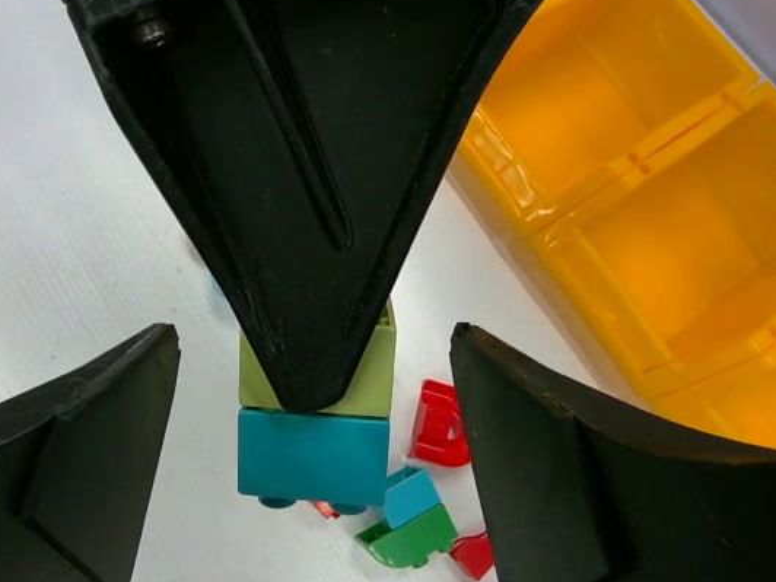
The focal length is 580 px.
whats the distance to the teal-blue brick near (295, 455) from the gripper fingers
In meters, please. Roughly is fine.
0.04 m
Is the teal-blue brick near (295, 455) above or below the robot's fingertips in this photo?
below
